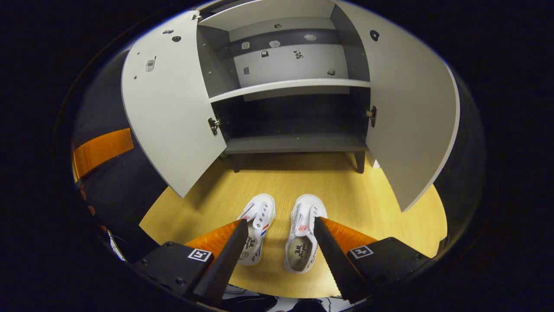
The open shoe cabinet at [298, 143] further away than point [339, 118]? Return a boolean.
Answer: False
